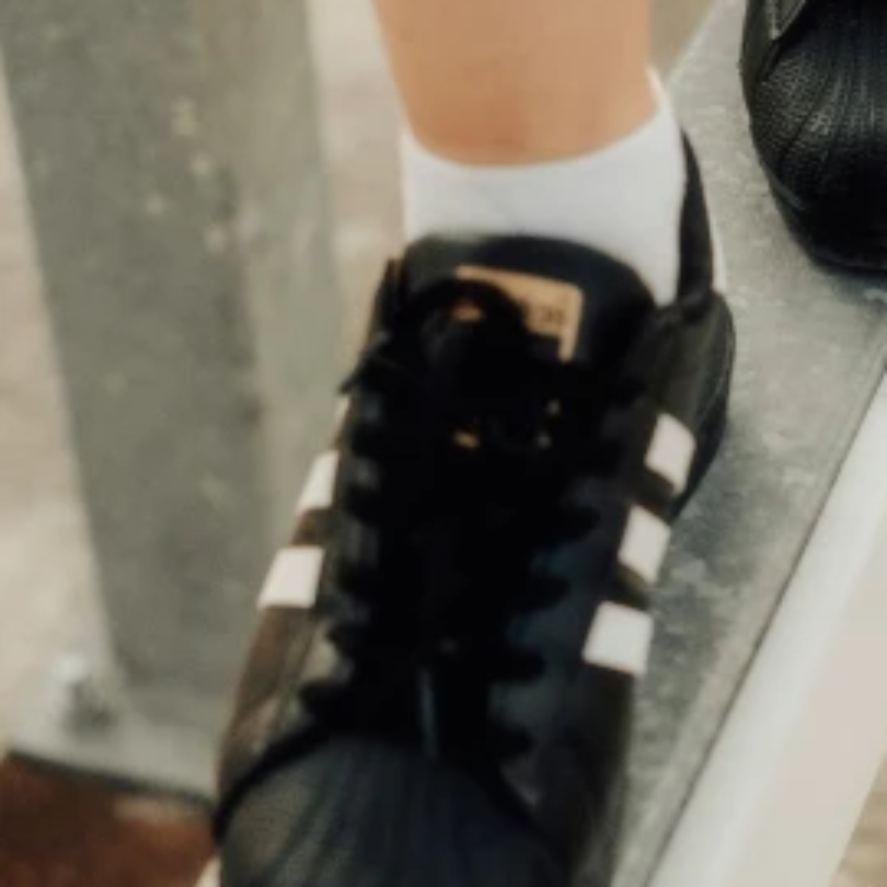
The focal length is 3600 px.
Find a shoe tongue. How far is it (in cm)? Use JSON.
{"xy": [540, 287], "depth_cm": 96.3}
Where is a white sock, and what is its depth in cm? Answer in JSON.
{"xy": [566, 198], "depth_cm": 97.1}
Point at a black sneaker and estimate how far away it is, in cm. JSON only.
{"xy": [464, 638], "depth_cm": 92.9}
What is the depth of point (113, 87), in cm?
138.2
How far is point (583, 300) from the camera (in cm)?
96.6
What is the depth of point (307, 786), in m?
0.916
